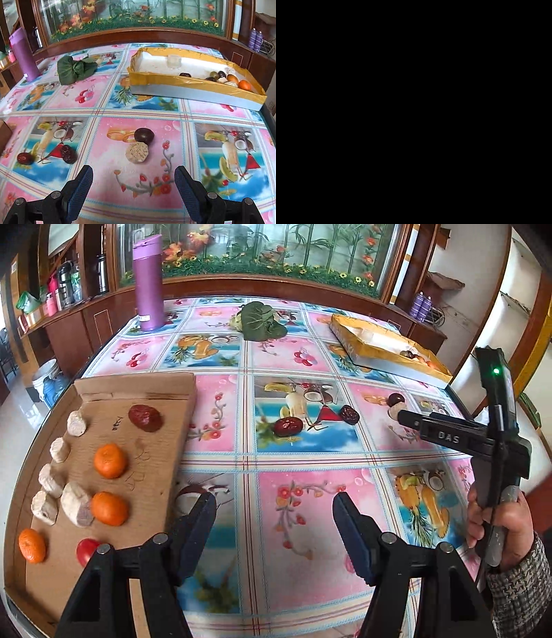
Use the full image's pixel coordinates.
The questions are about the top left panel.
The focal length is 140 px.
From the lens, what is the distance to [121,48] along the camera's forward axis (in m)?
0.435

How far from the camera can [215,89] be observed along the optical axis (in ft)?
0.683

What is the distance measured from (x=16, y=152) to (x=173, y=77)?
309mm

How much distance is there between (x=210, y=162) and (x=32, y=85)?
0.528m

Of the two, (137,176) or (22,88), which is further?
(22,88)

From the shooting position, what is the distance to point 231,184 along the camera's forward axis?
0.404ft

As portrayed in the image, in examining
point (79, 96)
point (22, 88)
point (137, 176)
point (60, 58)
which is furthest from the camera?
point (60, 58)

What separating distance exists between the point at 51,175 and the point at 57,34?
149.6cm

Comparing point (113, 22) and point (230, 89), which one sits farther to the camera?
point (113, 22)

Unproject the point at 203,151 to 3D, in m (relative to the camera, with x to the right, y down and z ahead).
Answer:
(0.089, 0.050, 0.163)

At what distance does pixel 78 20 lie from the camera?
981mm

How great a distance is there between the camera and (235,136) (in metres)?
0.175

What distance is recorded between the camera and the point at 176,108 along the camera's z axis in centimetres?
22.5

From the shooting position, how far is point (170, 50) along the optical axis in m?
0.349

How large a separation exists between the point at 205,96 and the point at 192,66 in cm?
15.1

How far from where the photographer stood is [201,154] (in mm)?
160

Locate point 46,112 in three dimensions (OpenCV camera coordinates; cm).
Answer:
(-19.1, -0.6, 24.2)
